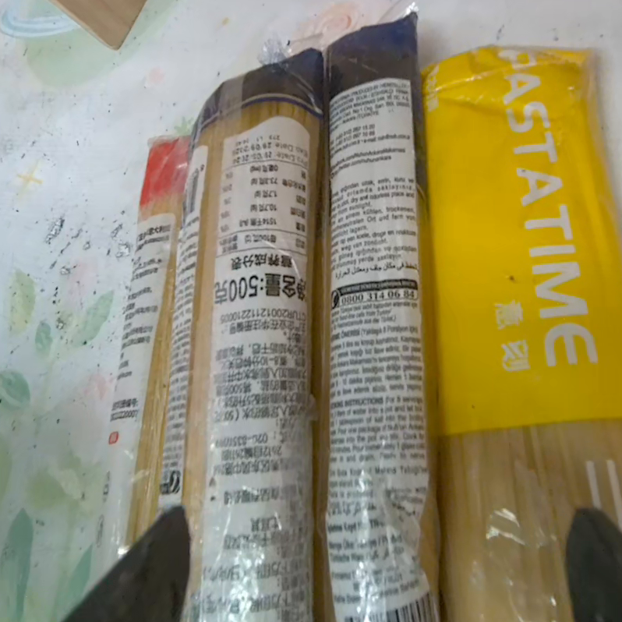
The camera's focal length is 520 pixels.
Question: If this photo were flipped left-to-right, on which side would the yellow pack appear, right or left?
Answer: Left

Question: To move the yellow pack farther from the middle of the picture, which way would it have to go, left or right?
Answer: Right

